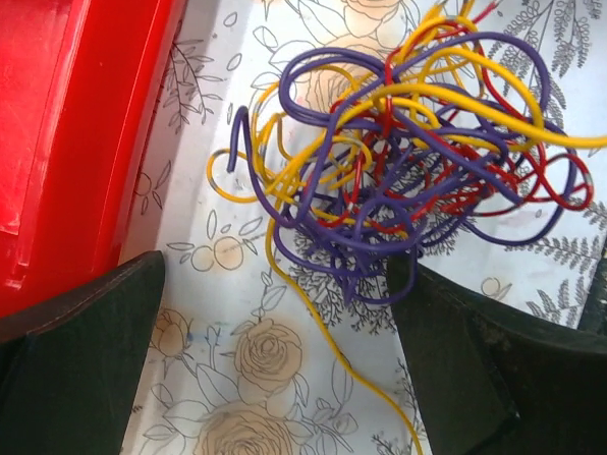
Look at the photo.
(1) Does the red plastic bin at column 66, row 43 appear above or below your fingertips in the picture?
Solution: The red plastic bin at column 66, row 43 appears above the fingertips in the picture.
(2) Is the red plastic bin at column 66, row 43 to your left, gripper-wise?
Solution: Yes.
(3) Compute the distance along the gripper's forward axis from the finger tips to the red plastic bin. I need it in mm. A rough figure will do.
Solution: About 18 millimetres along the axis.
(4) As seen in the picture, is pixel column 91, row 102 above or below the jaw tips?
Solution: In the picture, pixel column 91, row 102 is above the jaw tips.
